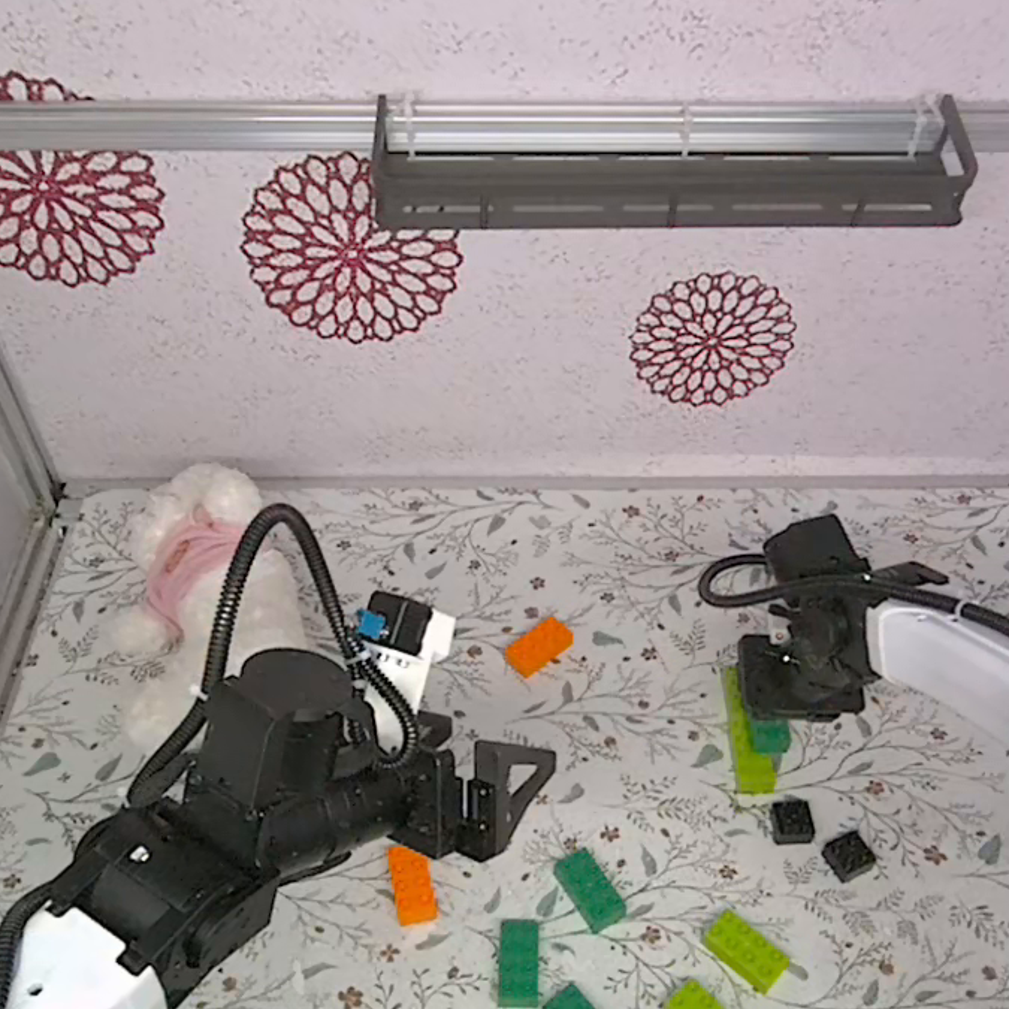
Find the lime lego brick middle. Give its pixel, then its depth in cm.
(737, 945), 89.0 cm
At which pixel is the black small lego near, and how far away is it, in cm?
(849, 857), 93.5 cm
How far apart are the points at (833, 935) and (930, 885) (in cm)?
10.1
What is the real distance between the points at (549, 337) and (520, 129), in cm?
23.3
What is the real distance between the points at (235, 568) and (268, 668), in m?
0.057
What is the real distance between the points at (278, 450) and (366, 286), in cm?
23.7
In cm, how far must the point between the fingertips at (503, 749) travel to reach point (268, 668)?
21.1
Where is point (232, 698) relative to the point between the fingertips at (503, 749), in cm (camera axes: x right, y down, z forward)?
-12.7, -5.2, -19.3
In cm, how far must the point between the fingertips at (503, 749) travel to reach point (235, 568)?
25.5
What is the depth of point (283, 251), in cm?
105.7
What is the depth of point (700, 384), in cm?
119.0
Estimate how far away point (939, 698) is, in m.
0.681
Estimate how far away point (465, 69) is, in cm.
92.4
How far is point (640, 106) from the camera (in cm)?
94.0
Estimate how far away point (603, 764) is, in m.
1.015
